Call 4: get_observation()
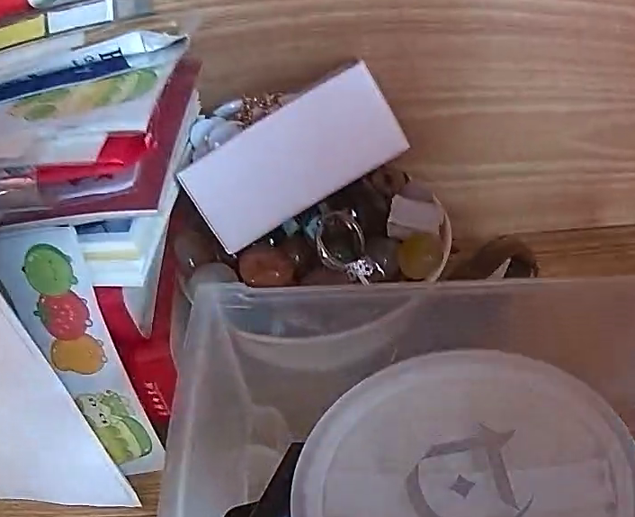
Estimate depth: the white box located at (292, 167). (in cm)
17.9 centimeters

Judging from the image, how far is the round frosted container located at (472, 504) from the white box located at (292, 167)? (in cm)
12.4 centimeters

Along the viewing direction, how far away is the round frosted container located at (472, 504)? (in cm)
8.2 centimeters

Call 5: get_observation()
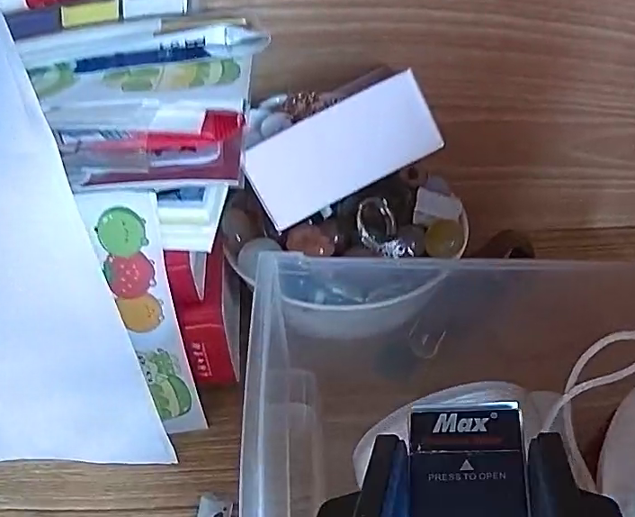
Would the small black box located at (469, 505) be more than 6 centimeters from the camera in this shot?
yes

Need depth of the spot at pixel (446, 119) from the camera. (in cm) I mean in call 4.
24.8 centimeters

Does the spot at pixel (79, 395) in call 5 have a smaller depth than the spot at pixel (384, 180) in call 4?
yes

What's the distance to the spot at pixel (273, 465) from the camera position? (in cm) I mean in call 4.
18.5 centimeters

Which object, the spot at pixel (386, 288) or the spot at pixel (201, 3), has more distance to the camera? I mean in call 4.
the spot at pixel (201, 3)

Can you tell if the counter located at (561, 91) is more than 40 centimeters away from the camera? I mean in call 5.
no

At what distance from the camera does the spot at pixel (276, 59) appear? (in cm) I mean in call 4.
22.8 centimeters

